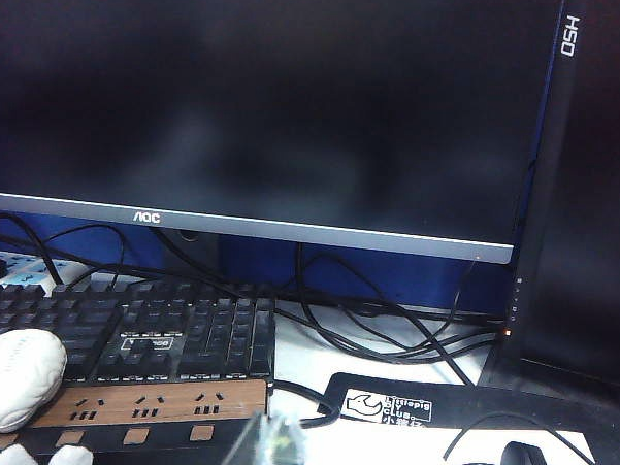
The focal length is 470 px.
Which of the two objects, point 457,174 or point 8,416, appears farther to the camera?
point 457,174

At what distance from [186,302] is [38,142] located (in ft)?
0.633

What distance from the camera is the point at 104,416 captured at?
32.5 cm

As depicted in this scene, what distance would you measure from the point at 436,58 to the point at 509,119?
7.1cm

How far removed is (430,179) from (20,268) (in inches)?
18.46

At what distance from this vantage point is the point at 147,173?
0.405m

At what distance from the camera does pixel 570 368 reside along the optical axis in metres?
0.418

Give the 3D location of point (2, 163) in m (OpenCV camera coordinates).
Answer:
(-0.274, -0.062, 0.421)

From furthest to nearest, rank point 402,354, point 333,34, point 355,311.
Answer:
1. point 355,311
2. point 402,354
3. point 333,34

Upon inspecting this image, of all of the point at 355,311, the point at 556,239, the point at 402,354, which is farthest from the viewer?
the point at 355,311

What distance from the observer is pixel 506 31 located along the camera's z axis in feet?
1.099

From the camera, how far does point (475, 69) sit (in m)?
0.346

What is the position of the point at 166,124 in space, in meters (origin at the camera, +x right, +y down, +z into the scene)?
(-0.119, -0.090, 0.389)

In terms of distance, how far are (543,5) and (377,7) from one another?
11.5 centimetres

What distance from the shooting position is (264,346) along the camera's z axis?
0.398m

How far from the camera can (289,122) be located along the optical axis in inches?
14.77

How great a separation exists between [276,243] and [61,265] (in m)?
0.257

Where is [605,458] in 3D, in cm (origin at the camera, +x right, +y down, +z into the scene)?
(21.6, 16.6, 34.2)

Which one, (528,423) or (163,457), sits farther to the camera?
(528,423)

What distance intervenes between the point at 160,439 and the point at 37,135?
279mm

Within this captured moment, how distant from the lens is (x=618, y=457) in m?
0.341

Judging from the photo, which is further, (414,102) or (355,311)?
(355,311)

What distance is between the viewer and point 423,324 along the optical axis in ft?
1.766
